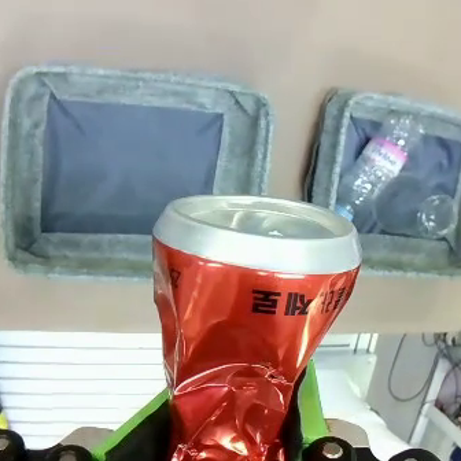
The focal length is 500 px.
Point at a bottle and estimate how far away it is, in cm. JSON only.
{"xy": [384, 157], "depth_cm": 59.5}
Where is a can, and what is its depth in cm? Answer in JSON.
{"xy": [255, 273], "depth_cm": 11.0}
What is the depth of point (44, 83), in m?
0.51
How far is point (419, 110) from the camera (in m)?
0.58
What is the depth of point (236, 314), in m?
0.11
